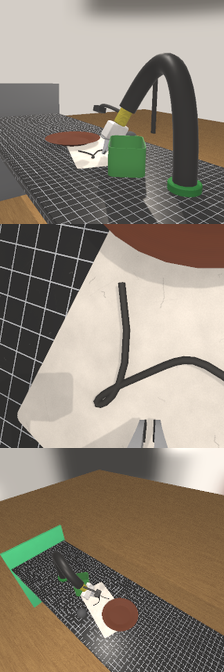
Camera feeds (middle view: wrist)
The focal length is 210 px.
depth from camera for the spot at (67, 280)
Answer: Relative to the camera, the spot at (67, 280) sits at a depth of 199 mm.
How far is the spot at (67, 280) from the spot at (109, 302)?
Answer: The spot at (109, 302) lies at a distance from the spot at (67, 280) of about 48 mm.
Estimate how far the spot at (125, 401) lies from the spot at (186, 228) in the physical scene.
Answer: The real-world distance between the spot at (186, 228) and the spot at (125, 401) is approximately 137 mm.
camera-to-spot at (128, 441) minus camera-to-spot at (208, 273)?
Answer: The additional distance from the camera to the spot at (128, 441), beyond the spot at (208, 273), is 42 mm.
nearer the camera? the spot at (125, 401) or the spot at (169, 226)
Answer: Of the spot at (125, 401) and the spot at (169, 226), the camera is closer to the spot at (169, 226).
What is the distance between the camera and the spot at (109, 302)?
Answer: As far as I can tell, the spot at (109, 302) is 177 mm from the camera.
